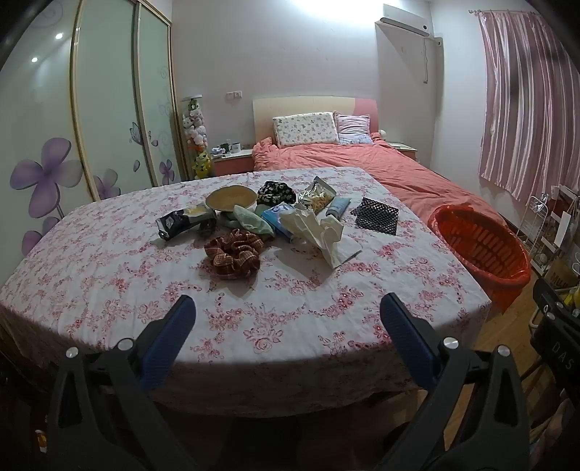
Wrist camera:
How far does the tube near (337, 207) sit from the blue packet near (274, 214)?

0.121 metres.

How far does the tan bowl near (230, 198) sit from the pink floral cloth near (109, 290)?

0.266 metres.

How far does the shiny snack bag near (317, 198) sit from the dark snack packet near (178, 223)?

0.272 metres.

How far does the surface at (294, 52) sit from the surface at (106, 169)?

2.209 metres.

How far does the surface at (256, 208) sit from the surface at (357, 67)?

2.697 metres.

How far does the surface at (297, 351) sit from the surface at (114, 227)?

0.524 metres.

